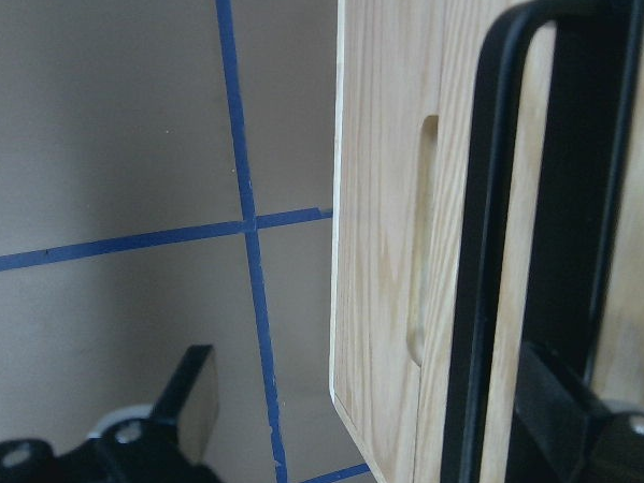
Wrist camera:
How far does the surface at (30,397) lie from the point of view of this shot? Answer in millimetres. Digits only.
342
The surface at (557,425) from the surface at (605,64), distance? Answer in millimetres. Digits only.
89
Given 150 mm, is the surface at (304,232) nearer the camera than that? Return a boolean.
false
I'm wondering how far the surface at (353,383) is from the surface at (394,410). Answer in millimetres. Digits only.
66
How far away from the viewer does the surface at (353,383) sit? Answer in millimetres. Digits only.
338
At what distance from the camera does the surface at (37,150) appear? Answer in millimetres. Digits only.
310
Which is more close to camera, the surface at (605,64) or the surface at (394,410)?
surface at (605,64)
